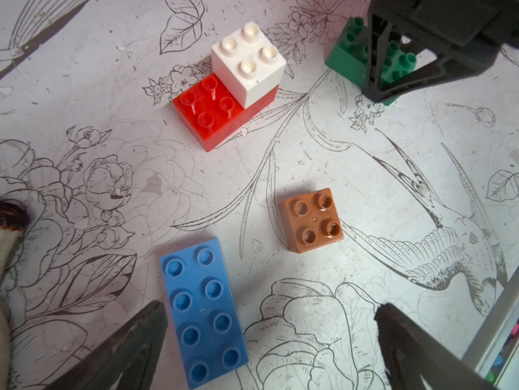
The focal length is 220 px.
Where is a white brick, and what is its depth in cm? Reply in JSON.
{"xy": [253, 54], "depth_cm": 12.7}
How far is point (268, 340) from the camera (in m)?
0.139
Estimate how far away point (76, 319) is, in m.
0.124
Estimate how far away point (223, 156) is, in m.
0.155
